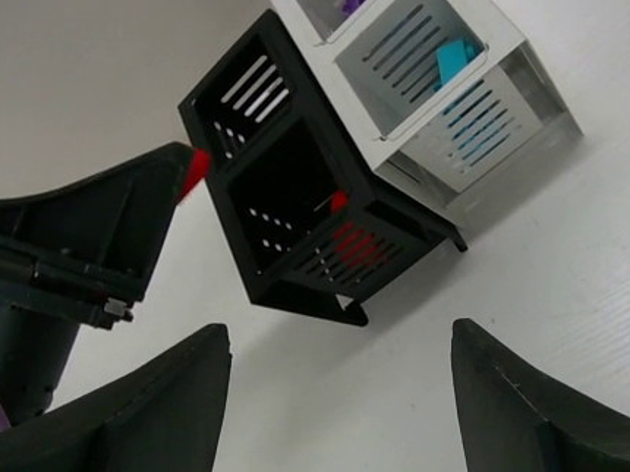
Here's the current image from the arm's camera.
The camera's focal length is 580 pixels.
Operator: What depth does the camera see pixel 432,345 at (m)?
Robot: 0.420
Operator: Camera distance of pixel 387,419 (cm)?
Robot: 42.8
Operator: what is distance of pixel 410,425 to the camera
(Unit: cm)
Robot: 41.5
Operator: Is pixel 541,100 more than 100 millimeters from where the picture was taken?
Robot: yep
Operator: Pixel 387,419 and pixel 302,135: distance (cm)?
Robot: 21.8
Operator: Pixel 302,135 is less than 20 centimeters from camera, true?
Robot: nope
